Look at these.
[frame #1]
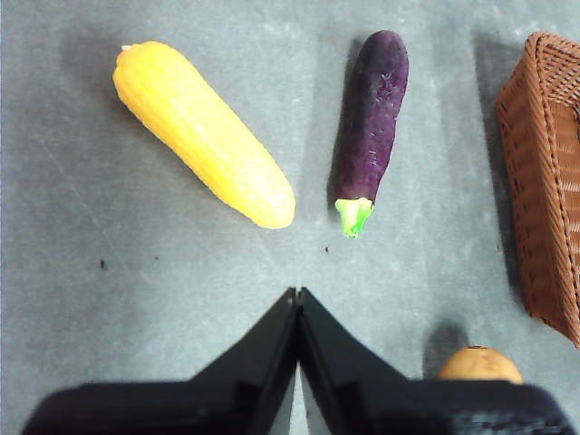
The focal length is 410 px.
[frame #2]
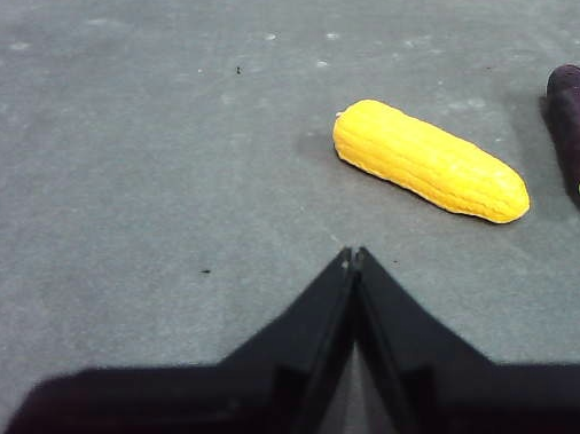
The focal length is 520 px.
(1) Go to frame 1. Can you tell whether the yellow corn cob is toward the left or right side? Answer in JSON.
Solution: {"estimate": "left"}
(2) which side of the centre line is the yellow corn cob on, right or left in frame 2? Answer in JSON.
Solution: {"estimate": "right"}
